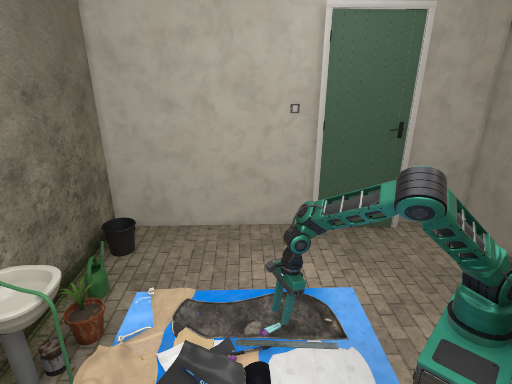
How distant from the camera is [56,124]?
230.0 cm

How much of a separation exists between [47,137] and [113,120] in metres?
0.83

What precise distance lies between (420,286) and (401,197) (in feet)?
6.82

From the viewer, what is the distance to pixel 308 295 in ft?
4.09

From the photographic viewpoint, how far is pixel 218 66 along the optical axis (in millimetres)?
2834

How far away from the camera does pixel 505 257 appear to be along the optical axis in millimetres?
848

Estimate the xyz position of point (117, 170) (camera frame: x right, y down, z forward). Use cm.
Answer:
(-135.0, -20.9, 313.9)

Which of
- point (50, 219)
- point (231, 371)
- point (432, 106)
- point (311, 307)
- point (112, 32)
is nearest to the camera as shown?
point (231, 371)

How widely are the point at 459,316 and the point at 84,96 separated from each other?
9.640ft

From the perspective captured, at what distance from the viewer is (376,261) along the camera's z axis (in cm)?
275.4

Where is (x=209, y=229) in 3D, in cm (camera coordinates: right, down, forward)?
(-47.6, 38.4, 329.5)

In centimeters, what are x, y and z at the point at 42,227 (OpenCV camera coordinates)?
(-140.9, 23.4, 212.7)

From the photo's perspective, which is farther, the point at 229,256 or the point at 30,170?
the point at 229,256

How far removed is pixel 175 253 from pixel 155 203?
0.67 m

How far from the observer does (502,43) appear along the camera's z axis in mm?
2850

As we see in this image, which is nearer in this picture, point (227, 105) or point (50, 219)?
point (50, 219)

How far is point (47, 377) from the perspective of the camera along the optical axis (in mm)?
1721

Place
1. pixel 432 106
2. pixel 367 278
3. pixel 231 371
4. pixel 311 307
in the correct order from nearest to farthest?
pixel 231 371 → pixel 311 307 → pixel 367 278 → pixel 432 106

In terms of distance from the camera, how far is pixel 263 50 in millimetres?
2800

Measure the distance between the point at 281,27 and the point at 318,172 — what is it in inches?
51.95

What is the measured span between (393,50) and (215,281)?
95.27 inches

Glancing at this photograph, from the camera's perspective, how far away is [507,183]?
9.349ft
